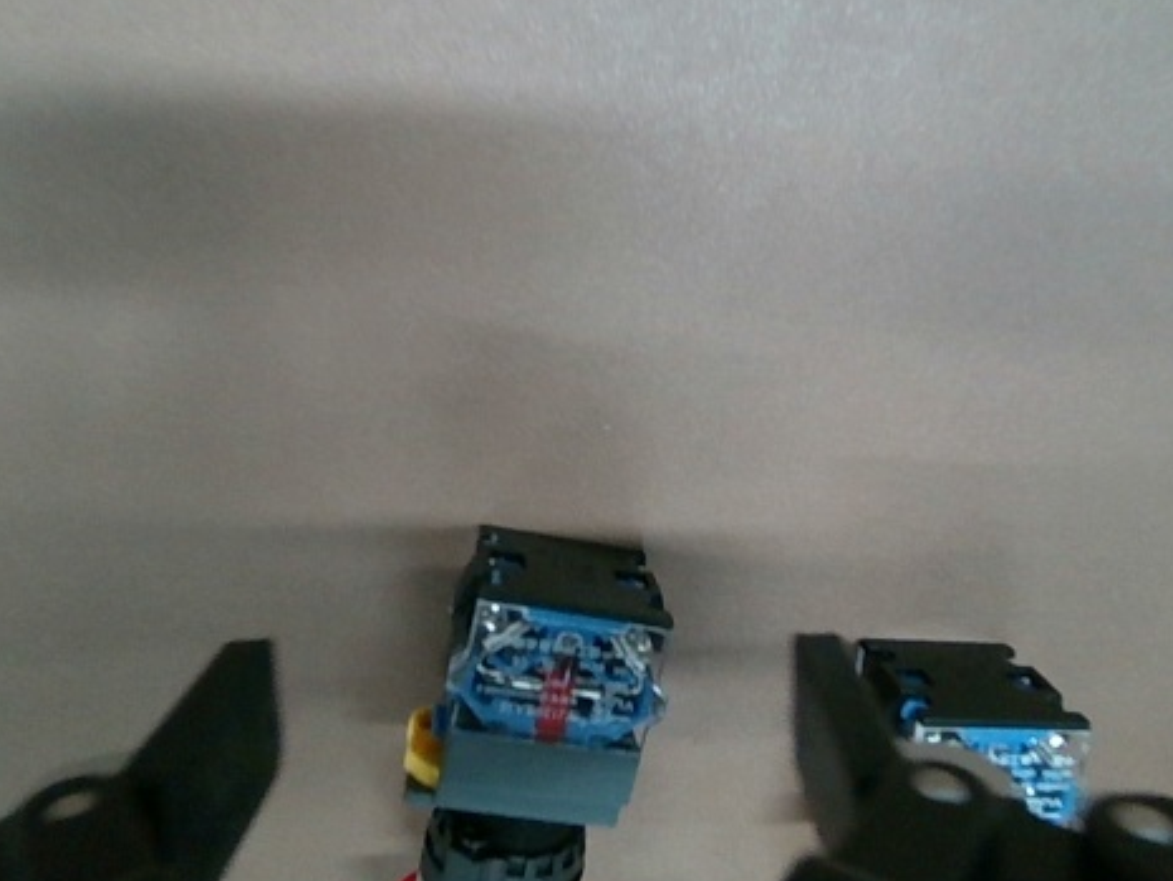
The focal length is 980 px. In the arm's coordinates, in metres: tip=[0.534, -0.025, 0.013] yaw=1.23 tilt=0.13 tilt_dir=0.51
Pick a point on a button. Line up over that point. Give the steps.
Button: at (553, 670)
Spot straight below the gripper: (535, 662)
Offset right in the picture ≈ 0.003 m
Offset up in the picture ≈ 0.002 m
Picture right, in the arm's axes = (cos(yaw), sin(yaw)) = (cos(1.23), sin(1.23)) = (0.334, 0.942)
Picture up, in the arm's axes = (-sin(yaw), cos(yaw)) = (-0.942, 0.334)
Move = offset right × picture right + offset up × picture up = 0.003 × (0.334, 0.942) + 0.002 × (-0.942, 0.334) = (-0.001, 0.003) m
Goal = tip + move = (0.534, -0.025) + (-0.001, 0.003) = (0.533, -0.022) m
Distance to move = √((-0.001)² + 0.003²) = 0.003 m
Lined up before the move (within 0.02 m)? 0.003 < 0.02, so yes
